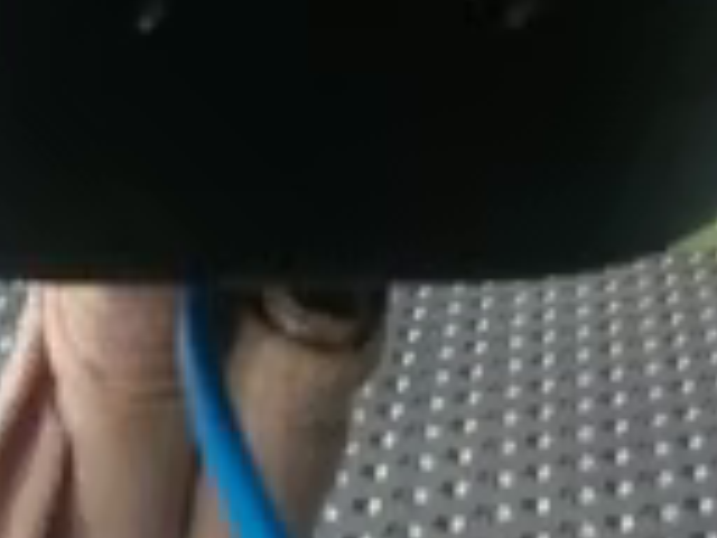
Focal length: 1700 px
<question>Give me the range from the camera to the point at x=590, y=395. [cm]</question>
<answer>50.5 cm</answer>
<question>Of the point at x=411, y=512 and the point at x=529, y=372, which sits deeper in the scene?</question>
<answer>the point at x=529, y=372</answer>
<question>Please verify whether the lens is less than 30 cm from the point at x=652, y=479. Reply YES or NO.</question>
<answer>NO</answer>
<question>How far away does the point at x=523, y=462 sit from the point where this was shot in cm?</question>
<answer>45.3 cm</answer>
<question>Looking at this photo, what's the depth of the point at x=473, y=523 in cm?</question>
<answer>41.6 cm</answer>
